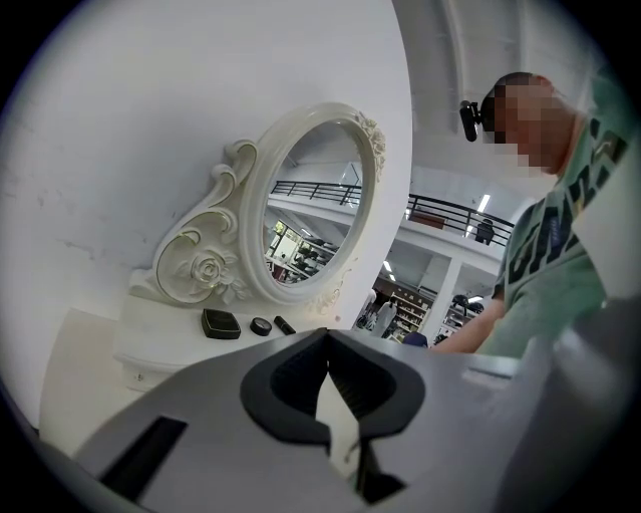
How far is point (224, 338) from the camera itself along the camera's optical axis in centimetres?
22.9

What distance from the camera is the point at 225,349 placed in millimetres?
212

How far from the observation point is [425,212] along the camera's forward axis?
3195mm

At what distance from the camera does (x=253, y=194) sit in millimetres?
255

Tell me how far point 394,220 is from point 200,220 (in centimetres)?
123.8

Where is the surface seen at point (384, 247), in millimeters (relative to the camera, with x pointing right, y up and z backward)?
(507, 71, -1142)

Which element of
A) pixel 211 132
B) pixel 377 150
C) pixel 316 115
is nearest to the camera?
pixel 211 132

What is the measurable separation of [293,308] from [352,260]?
34.1 centimetres

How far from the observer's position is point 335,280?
62.3cm

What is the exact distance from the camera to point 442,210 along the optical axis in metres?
3.030

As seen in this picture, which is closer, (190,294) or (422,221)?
(190,294)

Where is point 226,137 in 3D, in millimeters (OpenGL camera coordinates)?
(-175, 221, -211)

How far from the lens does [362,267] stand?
2.786ft

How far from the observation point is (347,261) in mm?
642

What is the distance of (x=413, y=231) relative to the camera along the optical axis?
119.85 inches

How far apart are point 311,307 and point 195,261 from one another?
0.447m

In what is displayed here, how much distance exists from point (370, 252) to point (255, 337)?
75.5cm

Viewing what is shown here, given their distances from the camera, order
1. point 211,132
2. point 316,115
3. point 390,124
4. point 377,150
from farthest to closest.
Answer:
1. point 390,124
2. point 377,150
3. point 316,115
4. point 211,132

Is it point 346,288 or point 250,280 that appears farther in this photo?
point 346,288

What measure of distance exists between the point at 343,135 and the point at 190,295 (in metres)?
0.605

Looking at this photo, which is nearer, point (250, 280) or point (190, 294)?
point (190, 294)

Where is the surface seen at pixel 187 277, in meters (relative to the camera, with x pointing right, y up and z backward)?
(-0.229, -0.036, -0.211)

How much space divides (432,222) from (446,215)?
18.68 inches
